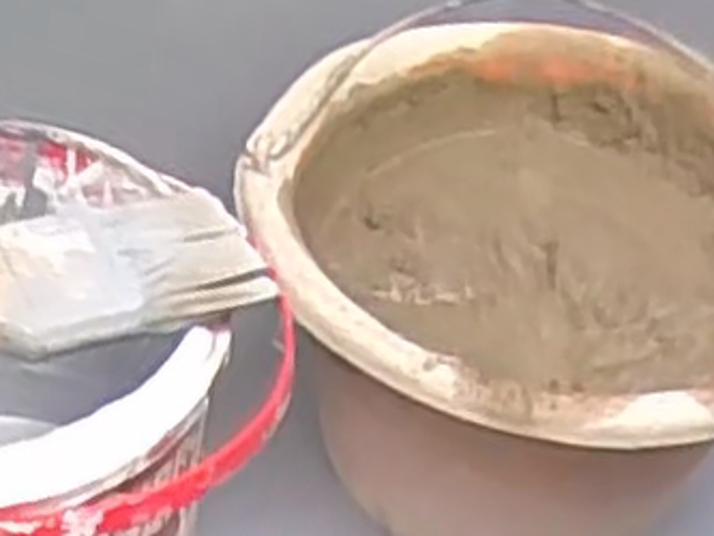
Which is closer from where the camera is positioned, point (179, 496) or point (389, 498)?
point (179, 496)

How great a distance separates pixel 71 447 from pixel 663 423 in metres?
0.20

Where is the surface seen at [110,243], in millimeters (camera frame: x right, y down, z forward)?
(-80, -8, 467)

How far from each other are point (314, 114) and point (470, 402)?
0.17 meters

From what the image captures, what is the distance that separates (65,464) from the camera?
1.383ft

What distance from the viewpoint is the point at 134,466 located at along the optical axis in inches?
17.10

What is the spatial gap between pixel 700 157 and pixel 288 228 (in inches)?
8.44

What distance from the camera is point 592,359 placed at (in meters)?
0.59

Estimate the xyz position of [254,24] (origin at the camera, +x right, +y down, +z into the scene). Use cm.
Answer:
(-4.6, -10.8, 64.6)

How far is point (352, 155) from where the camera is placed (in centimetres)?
65.9

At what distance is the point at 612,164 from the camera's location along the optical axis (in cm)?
68.2

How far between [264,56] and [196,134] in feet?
0.22

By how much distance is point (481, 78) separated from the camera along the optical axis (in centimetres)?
67.8

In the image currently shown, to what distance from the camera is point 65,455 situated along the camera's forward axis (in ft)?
1.38

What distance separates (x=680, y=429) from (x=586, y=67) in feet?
0.75

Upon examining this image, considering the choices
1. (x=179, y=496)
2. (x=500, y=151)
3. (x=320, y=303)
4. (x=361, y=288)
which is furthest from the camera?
(x=500, y=151)

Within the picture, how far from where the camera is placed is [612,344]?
1.952ft

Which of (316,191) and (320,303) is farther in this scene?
(316,191)

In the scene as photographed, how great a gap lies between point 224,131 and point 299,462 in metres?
0.18

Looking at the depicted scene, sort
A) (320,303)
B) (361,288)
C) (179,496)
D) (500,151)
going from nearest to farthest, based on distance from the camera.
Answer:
(179,496) → (320,303) → (361,288) → (500,151)

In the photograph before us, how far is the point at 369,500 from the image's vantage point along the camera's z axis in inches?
24.57

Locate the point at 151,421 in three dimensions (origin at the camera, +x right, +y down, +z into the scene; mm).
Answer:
(-63, 47, 440)
